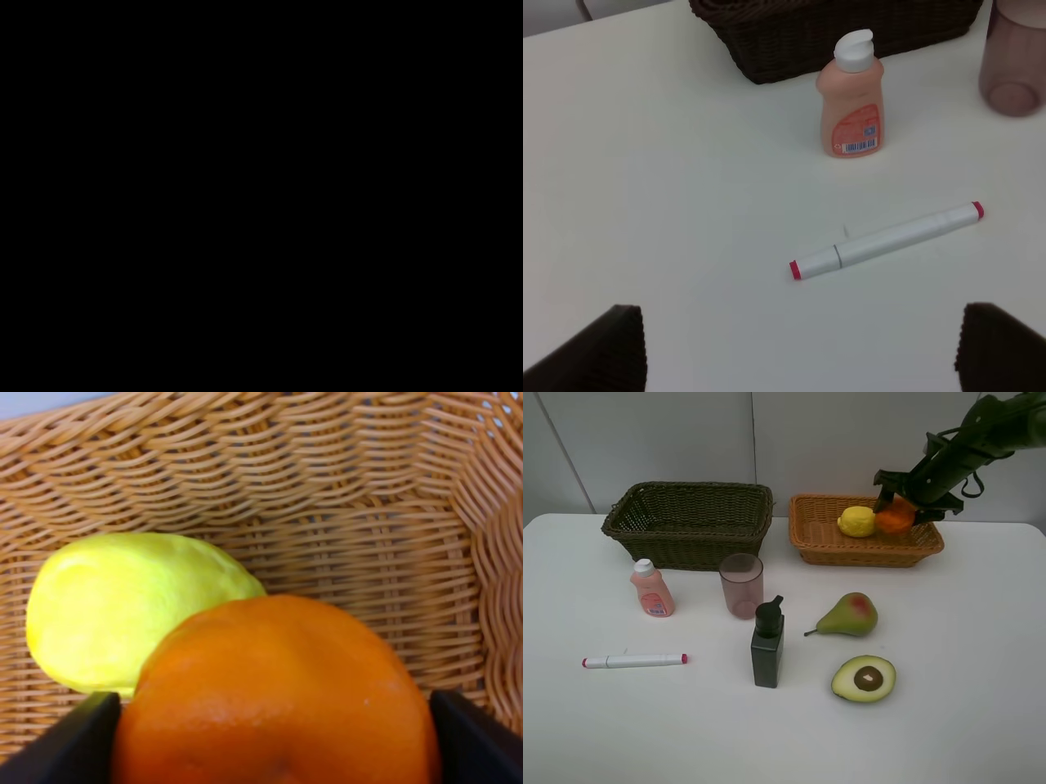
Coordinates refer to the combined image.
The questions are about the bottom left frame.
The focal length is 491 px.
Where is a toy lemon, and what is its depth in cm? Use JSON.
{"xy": [121, 609], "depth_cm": 15.8}
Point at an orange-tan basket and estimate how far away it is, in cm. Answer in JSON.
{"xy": [367, 490], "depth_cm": 19.1}
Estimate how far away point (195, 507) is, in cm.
20.2
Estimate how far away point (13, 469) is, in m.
0.19
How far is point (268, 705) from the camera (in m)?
0.09
